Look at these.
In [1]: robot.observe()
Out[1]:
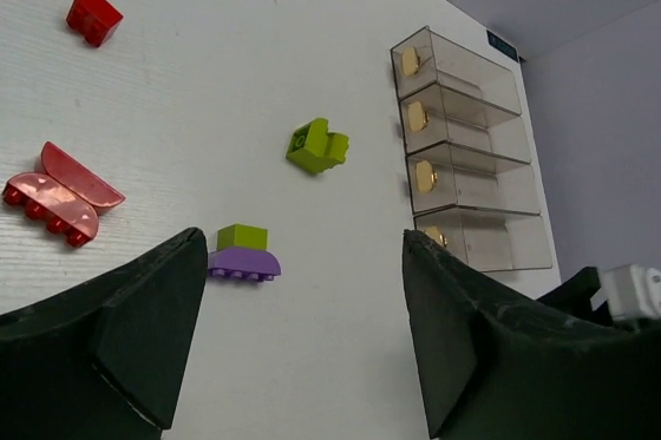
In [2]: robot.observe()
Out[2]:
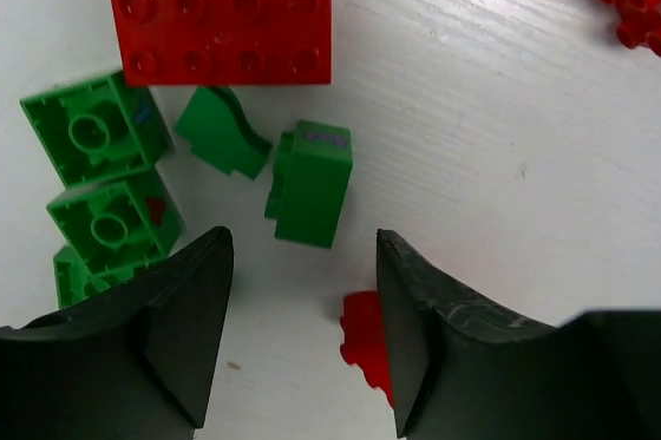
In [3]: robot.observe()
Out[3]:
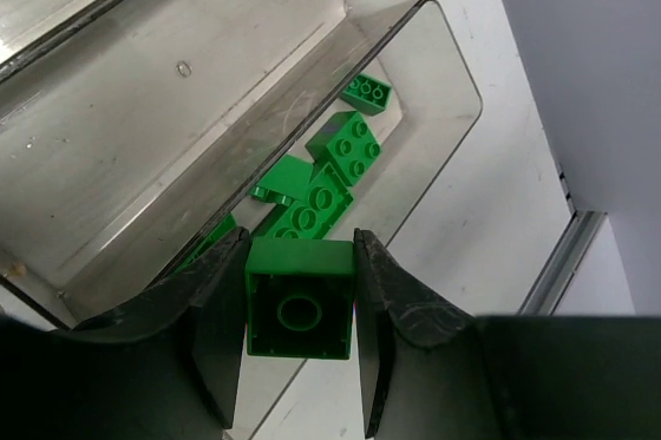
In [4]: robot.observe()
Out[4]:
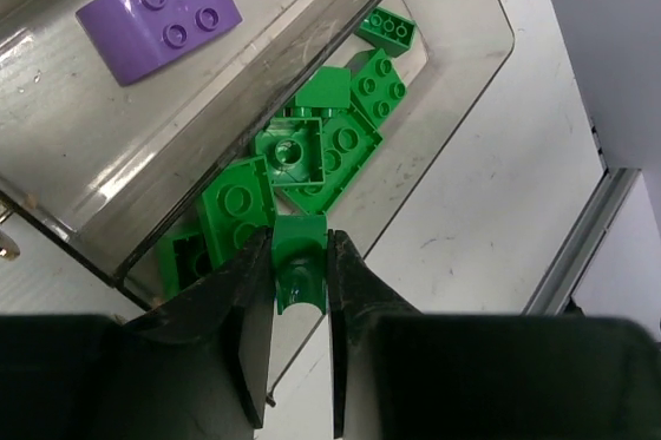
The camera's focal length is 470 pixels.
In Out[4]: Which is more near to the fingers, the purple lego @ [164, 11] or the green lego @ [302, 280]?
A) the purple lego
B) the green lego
B
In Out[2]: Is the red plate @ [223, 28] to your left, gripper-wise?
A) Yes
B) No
A
